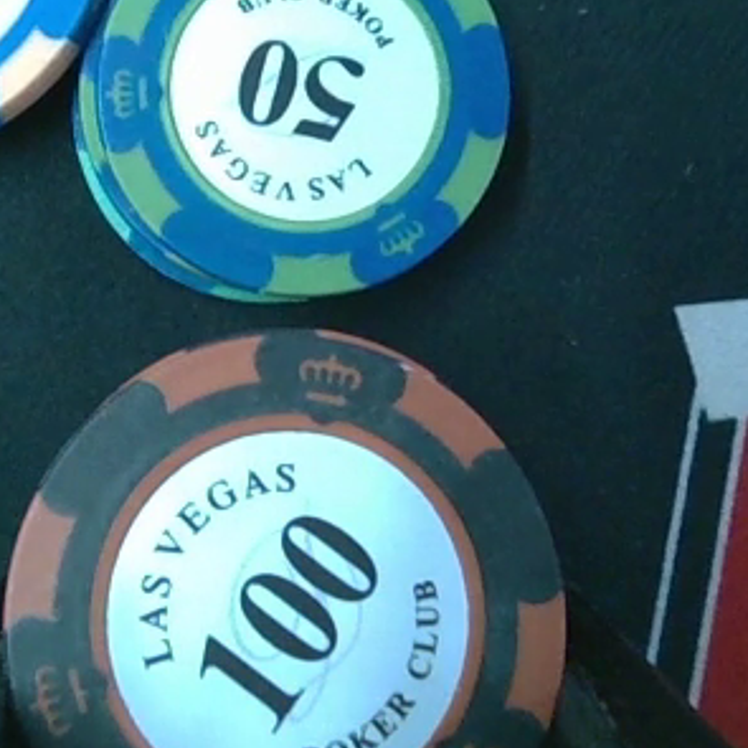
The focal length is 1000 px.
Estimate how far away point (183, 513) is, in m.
0.072
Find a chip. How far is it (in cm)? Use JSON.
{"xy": [285, 592], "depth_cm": 7.1}
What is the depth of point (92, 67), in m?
0.097
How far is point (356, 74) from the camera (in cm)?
9.5
